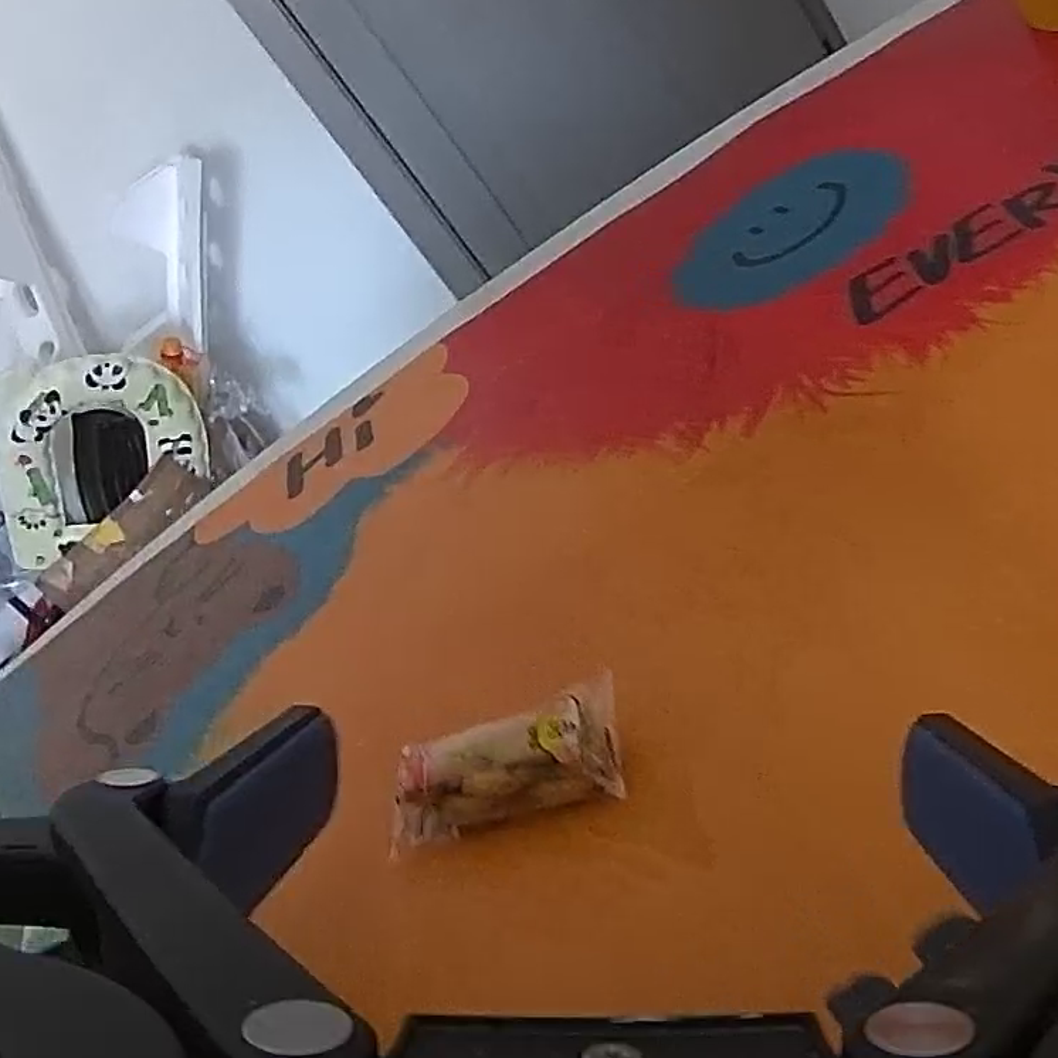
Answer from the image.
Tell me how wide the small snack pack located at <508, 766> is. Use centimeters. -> 2 cm
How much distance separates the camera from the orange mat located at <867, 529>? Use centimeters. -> 23 cm
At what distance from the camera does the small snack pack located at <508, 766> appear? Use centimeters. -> 21 cm
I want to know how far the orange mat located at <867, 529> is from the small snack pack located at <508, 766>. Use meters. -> 0.09 m
